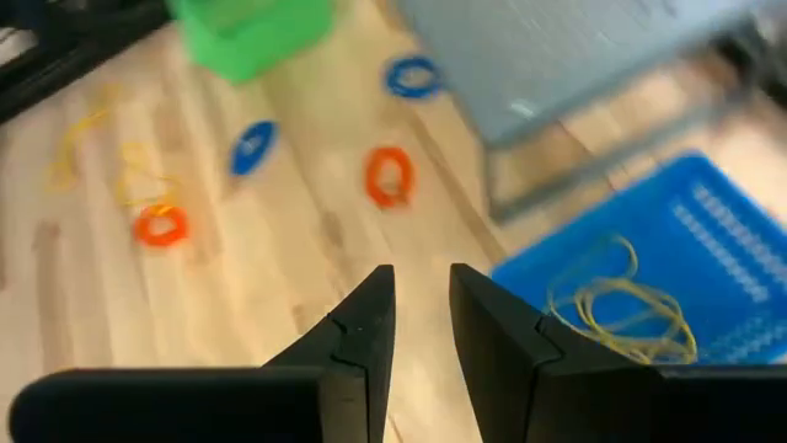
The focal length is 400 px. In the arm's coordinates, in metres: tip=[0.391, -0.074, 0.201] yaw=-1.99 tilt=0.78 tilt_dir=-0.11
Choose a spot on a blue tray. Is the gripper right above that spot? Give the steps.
Blue tray: pixel (706, 239)
Spot straight below the gripper: (486, 344)
Gap right in the picture ~ 0.150 m
Gap up in the picture ~ 0.064 m
Picture right, in the arm's axes = (cos(yaw), sin(yaw)) = (cos(-1.99), sin(-1.99)) = (-0.407, -0.913)
Picture up, in the arm's axes = (-sin(yaw), cos(yaw)) = (0.913, -0.407)
Move = gap right * picture right + gap up * picture up = 0.150 * (-0.407, -0.913) + 0.064 * (0.913, -0.407) = (-0.003, -0.163) m
New position = tip + move = (0.391, -0.074) + (-0.003, -0.163) = (0.388, -0.237) m
Length of the move = sqrt((-0.003)**2 + (-0.163)**2) = 0.163 m
Lined up (within 0.02 m)? 0.163 >= 0.02, so no
